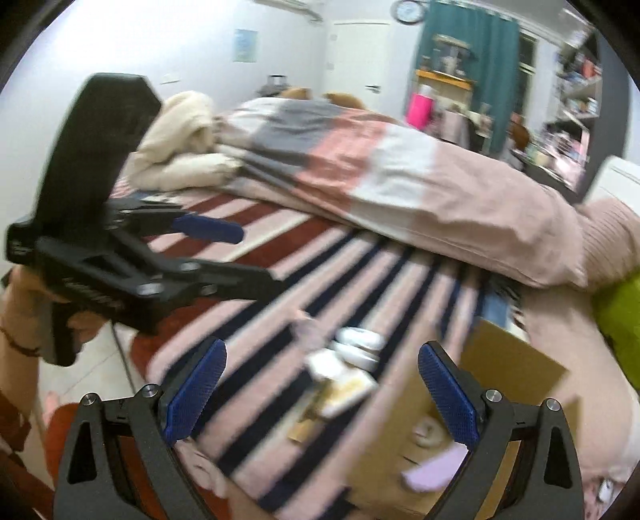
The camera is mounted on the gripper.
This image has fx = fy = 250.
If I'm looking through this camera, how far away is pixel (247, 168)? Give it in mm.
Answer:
Pixel (247, 168) sits about 657 millimetres away.
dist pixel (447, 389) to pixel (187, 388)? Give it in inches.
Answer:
3.9 inches or so.
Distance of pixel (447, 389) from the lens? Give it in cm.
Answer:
The depth is 8.0 centimetres.
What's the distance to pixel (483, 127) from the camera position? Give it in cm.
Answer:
Depth: 172.6 centimetres.
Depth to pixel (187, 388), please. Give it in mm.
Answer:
It's about 73 millimetres away.
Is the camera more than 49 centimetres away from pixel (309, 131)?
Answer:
yes
